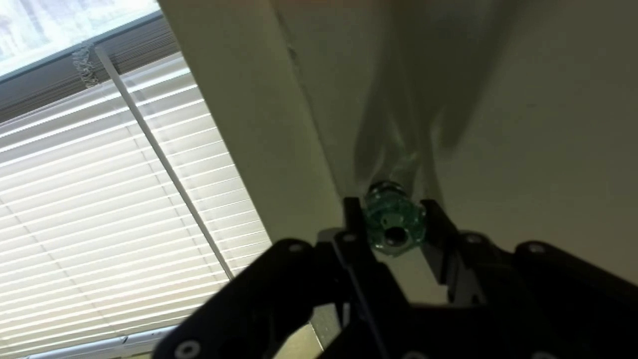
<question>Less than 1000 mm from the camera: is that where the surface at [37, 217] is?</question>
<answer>Yes.</answer>
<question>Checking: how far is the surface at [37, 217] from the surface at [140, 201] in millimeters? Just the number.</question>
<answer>191</answer>
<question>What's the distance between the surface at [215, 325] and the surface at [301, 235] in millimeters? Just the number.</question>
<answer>121</answer>
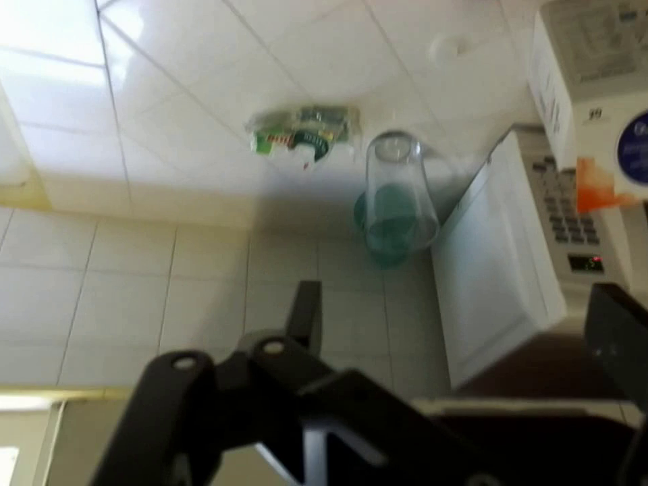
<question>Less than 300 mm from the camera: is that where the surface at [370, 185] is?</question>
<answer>No.</answer>
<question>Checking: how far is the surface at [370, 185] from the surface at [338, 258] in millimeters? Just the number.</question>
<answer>191</answer>
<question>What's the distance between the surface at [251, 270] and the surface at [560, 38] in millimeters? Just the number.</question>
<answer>504</answer>
